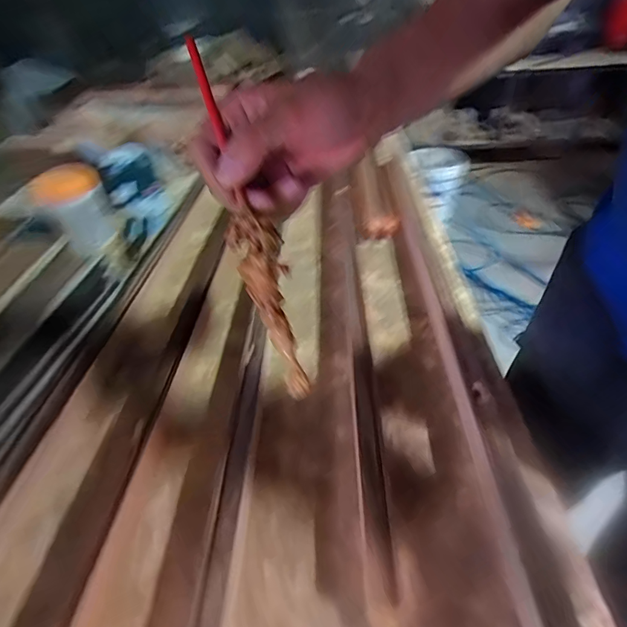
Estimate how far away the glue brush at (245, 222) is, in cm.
28.2
